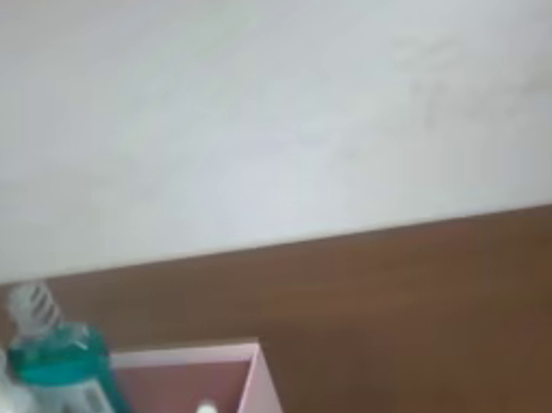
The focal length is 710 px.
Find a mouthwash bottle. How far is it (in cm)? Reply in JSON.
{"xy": [61, 357], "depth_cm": 51.6}
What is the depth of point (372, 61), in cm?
70.2
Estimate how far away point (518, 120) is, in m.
0.70
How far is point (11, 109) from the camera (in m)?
0.80
